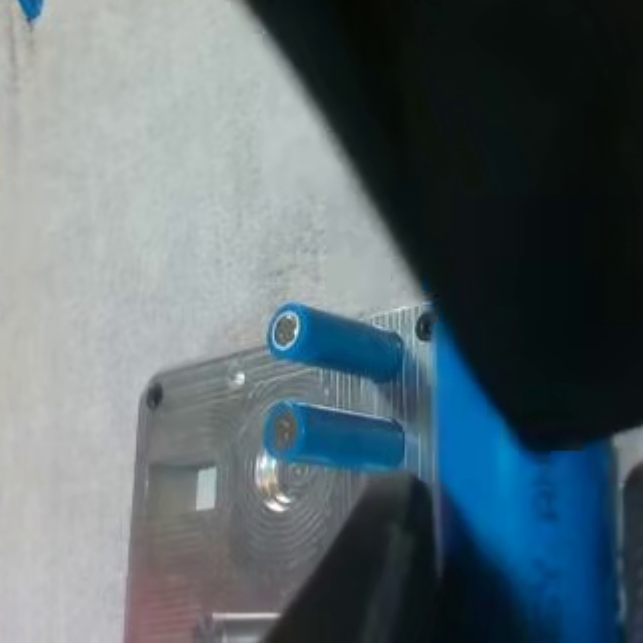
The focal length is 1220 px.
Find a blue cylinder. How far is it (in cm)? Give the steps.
Pixel: (309, 337)
Endpoints: (330, 366), (342, 318)
Size in pixels = √((342 - 330)² + (366 - 318)²) = 49 px
Physical size ≈ 1.6 cm
Distance = focal length · physical size / size in pixels = 1220 · 1.6 / 49 = 39.8 cm
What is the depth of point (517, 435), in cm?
9.6
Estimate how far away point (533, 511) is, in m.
0.096
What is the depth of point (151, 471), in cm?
47.6
